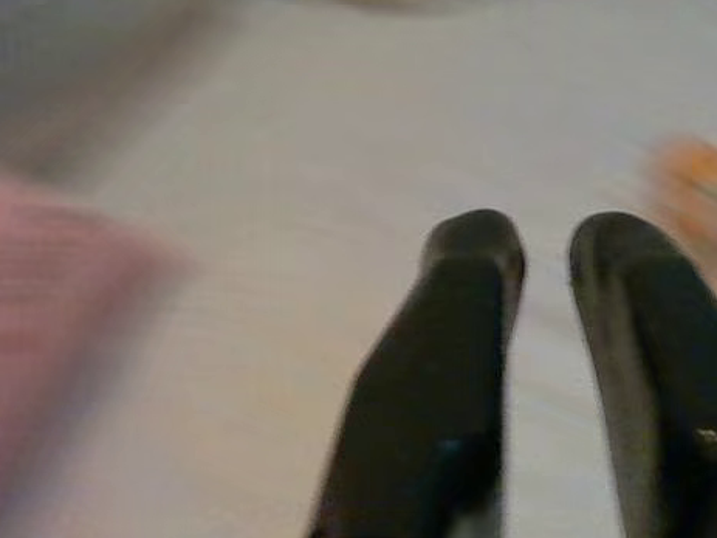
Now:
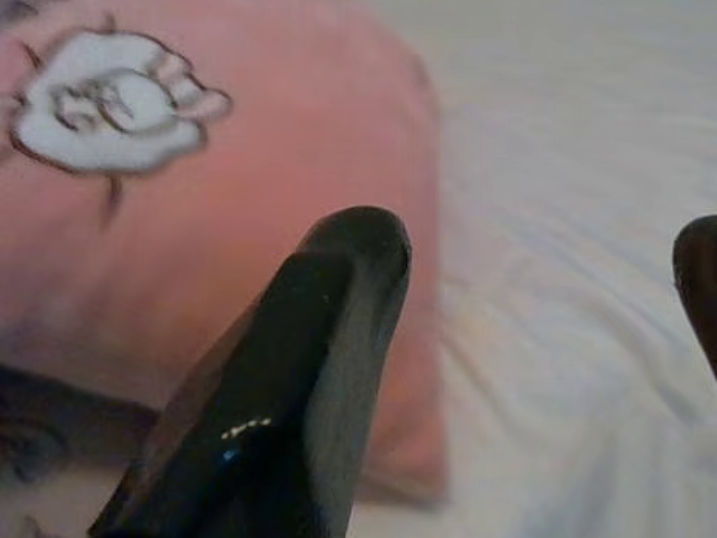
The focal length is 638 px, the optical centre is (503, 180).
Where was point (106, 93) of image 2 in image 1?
out of view
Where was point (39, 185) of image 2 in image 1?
out of view
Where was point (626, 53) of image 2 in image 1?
[462, 125]
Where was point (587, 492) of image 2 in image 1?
out of view
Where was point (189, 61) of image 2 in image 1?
out of view
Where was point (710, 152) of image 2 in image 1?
hidden
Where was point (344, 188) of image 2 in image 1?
out of view
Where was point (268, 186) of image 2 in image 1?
out of view
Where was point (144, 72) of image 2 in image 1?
out of view
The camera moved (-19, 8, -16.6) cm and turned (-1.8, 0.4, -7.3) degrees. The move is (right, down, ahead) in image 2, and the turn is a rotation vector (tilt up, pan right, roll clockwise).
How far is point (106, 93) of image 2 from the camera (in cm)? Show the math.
Match in image 1: out of view, so can't triangulate
Estimated depth: about 25.4 cm
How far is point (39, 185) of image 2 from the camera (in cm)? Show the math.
Match in image 1: out of view, so can't triangulate
Estimated depth: about 22.1 cm
